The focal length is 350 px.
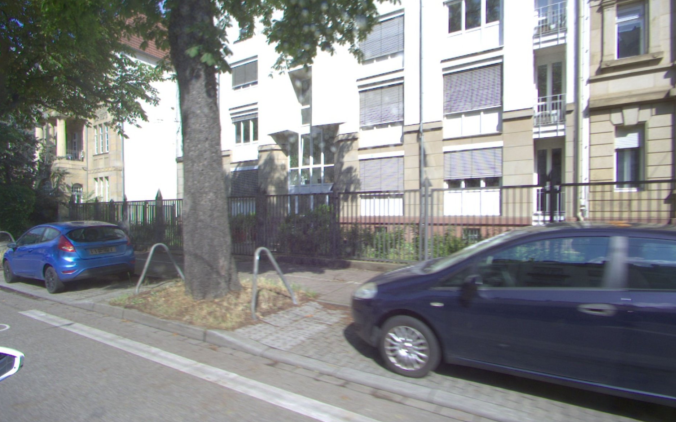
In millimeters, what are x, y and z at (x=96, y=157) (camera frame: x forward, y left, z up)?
(28433, 19412, 4124)

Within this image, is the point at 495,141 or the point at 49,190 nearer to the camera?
the point at 495,141

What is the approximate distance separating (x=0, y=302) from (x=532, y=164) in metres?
14.7

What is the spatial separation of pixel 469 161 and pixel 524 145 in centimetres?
189

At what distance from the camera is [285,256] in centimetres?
1036

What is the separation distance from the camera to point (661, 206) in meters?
10.6

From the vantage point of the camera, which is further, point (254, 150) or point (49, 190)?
point (49, 190)

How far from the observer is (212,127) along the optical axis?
19.1ft

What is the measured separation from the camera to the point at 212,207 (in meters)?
5.73

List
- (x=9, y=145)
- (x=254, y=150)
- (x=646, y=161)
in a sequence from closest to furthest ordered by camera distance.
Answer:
(x=646, y=161) < (x=254, y=150) < (x=9, y=145)

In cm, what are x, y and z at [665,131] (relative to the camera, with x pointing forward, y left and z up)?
(1056, -972, 226)

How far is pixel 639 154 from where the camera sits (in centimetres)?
1299

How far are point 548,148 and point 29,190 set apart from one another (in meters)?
28.2

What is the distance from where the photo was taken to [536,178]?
42.6 feet

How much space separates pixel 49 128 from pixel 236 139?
1952 centimetres

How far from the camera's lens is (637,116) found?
1088 cm

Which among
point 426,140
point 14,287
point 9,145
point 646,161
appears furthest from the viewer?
point 9,145

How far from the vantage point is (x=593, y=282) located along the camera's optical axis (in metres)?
3.34

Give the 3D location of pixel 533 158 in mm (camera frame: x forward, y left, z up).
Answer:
(12338, -6796, 1752)

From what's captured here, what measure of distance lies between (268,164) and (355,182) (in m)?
5.35

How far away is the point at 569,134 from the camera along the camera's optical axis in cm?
1175

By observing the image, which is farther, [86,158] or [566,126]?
[86,158]

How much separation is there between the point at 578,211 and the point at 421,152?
18.6ft
